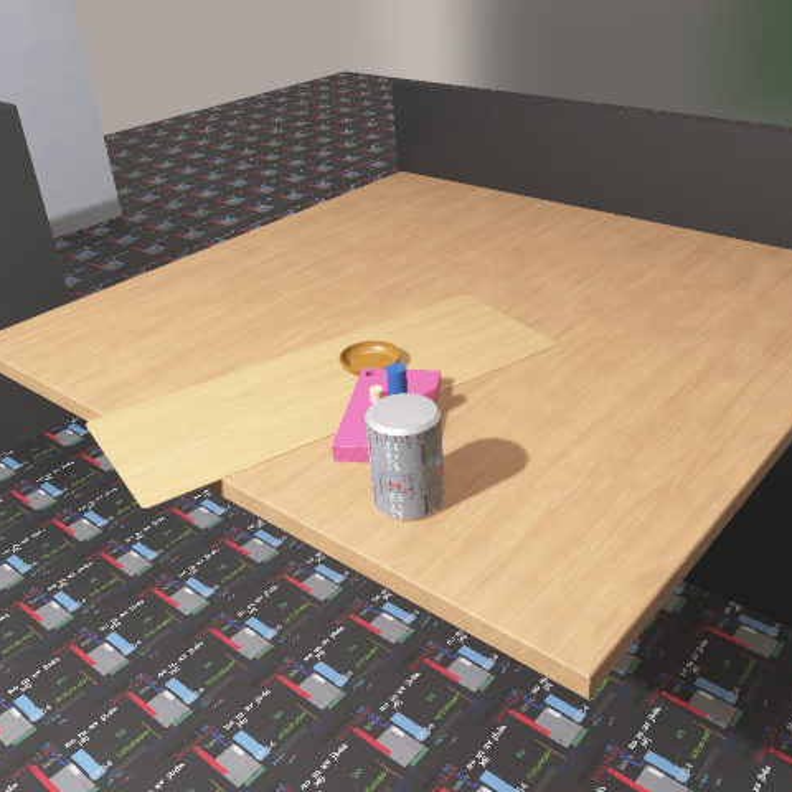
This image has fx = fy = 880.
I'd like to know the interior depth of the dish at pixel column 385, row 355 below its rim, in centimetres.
1.4 centimetres
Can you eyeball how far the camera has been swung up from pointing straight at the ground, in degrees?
59 degrees
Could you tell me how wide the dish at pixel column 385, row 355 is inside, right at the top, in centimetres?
7.7 centimetres
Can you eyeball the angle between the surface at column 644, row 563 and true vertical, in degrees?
90 degrees
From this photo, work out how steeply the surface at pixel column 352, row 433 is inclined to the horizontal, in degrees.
0 degrees
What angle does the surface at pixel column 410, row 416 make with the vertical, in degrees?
90 degrees
